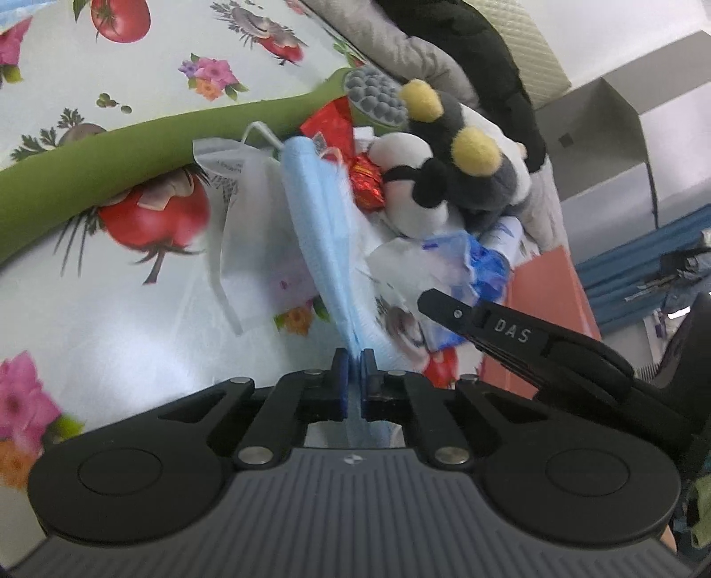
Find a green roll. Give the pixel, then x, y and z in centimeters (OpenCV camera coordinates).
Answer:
(89, 174), at (-11.6, -4.6, 10.5)

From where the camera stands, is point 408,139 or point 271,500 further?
point 408,139

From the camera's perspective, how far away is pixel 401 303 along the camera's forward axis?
0.27 meters

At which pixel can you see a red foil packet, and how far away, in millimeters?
(367,182), 258 millimeters

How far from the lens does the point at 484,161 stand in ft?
1.03

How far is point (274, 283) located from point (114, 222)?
0.316ft

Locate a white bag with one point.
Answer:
[249,231]

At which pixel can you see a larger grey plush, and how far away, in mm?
[480,178], 335 mm

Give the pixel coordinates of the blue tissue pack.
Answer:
[482, 267]

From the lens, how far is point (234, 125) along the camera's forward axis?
0.589 ft

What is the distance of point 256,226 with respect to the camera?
167 millimetres

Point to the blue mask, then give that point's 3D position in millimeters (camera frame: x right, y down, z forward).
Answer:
(321,231), at (-15, -22, 150)

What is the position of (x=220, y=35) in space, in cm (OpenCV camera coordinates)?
(-12.4, -22.5, 22.6)

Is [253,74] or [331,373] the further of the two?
[253,74]

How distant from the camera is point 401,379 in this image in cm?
10.4

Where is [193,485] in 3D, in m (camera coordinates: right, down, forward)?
(-0.029, 0.037, 0.046)

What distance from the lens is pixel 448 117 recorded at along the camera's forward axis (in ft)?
1.17

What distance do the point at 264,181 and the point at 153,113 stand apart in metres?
0.10

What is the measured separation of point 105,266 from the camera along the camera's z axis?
0.392 ft

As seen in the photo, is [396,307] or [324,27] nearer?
[396,307]

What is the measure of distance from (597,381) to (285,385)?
0.11 metres

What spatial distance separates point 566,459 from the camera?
0.05 meters

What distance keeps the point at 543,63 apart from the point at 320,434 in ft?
6.97
